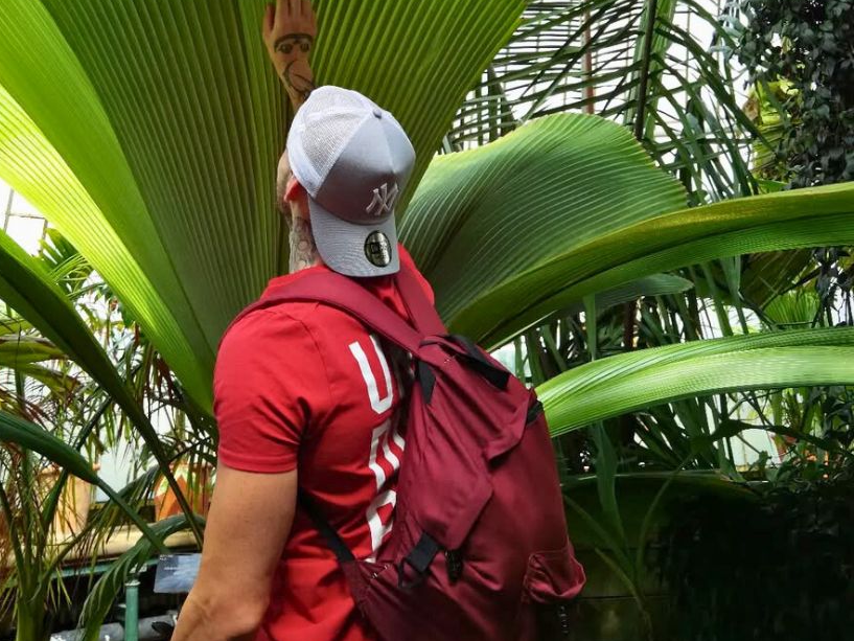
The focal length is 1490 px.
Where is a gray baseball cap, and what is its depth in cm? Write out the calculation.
Position in the image: (350, 179)
Edges: (336, 87), (367, 275)
Size in pixels = √((367 − 336)² + (275 − 87)²) = 191 px
Actual size ≈ 23.6 cm
Depth = focal length × actual size / size in pixels = 1490 × 23.6 / 191 = 184.1 cm
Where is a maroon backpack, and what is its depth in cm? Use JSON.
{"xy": [458, 511], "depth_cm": 166.4}
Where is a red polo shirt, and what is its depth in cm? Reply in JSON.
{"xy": [352, 478], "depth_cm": 175.8}
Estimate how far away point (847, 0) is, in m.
3.467
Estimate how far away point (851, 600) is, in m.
2.823
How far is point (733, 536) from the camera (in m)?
3.125
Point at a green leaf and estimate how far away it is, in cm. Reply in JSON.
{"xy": [61, 202], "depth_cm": 284.0}
